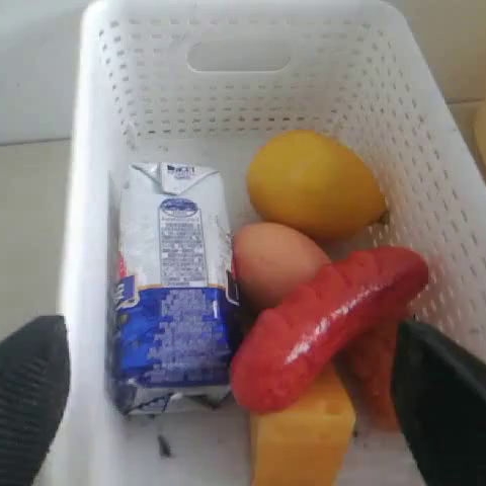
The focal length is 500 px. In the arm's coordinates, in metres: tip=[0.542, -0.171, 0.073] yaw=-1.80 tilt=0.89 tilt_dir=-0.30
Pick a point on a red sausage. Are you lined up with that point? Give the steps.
Red sausage: at (329, 325)
Spot straight below the gripper: (214, 421)
Gap right in the picture ≈ 0.037 m
Gap up in the picture ≈ 0.024 m
Picture right, in the arm's axes = (cos(yaw), sin(yaw)) = (cos(-1.80), sin(-1.80)) = (-0.227, -0.974)
Picture up, in the arm's axes = (-sin(yaw), cos(yaw)) = (0.974, -0.227)
Move = gap right × picture right + gap up × picture up = 0.037 × (-0.227, -0.974) + 0.024 × (0.974, -0.227) = (0.015, -0.041) m
Target = tip + move = (0.542, -0.171) + (0.015, -0.041) = (0.557, -0.212) m
Length of the move = √(0.015² + (-0.041)²) = 0.044 m
Lined up (within 0.02 m)? 0.044 ≥ 0.02, so no
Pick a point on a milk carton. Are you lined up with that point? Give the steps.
Milk carton: at (173, 282)
Spot straight below the gripper: (214, 421)
Gap right in the picture ≈ -0.019 m
Gap up in the picture ≈ 0.043 m
Picture right, in the arm's axes = (cos(yaw), sin(yaw)) = (cos(-1.80), sin(-1.80)) = (-0.227, -0.974)
Picture up, in the arm's axes = (-sin(yaw), cos(yaw)) = (0.974, -0.227)
Move = gap right × picture right + gap up × picture up = -0.019 × (-0.227, -0.974) + 0.043 × (0.974, -0.227) = (0.046, 0.009) m
Target = tip + move = (0.542, -0.171) + (0.046, 0.009) = (0.588, -0.162) m
Length of the move = √(0.046² + 0.009²) = 0.047 m
Lined up (within 0.02 m)? 0.047 ≥ 0.02, so no
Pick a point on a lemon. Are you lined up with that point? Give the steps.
Lemon: at (312, 183)
Spot straight below the gripper: (214, 421)
Gap right in the picture ≈ 0.041 m
Gap up in the picture ≈ 0.097 m
Picture right, in the arm's axes = (cos(yaw), sin(yaw)) = (cos(-1.80), sin(-1.80)) = (-0.227, -0.974)
Picture up, in the arm's axes = (-sin(yaw), cos(yaw)) = (0.974, -0.227)
Move = gap right × picture right + gap up × picture up = 0.041 × (-0.227, -0.974) + 0.097 × (0.974, -0.227) = (0.085, -0.062) m
Target = tip + move = (0.542, -0.171) + (0.085, -0.062) = (0.627, -0.233) m
Length of the move = √(0.085² + (-0.062)²) = 0.105 m
Lined up (within 0.02 m)? 0.105 ≥ 0.02, so no
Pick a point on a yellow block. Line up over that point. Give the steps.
Yellow block: at (302, 436)
Spot straight below the gripper: (214, 421)
Gap right in the picture ≈ 0.027 m
Gap up in the picture ≈ -0.010 m
Picture right, in the arm's axes = (cos(yaw), sin(yaw)) = (cos(-1.80), sin(-1.80)) = (-0.227, -0.974)
Picture up, in the arm's axes = (-sin(yaw), cos(yaw)) = (0.974, -0.227)
Move = gap right × picture right + gap up × picture up = 0.027 × (-0.227, -0.974) + (-0.010) × (0.974, -0.227) = (-0.016, -0.024) m
Target = tip + move = (0.542, -0.171) + (-0.016, -0.024) = (0.526, -0.195) m
Length of the move = √((-0.016)² + (-0.024)²) = 0.029 m
Lined up before moving (within 0.02 m)? 0.029 ≥ 0.02, so no
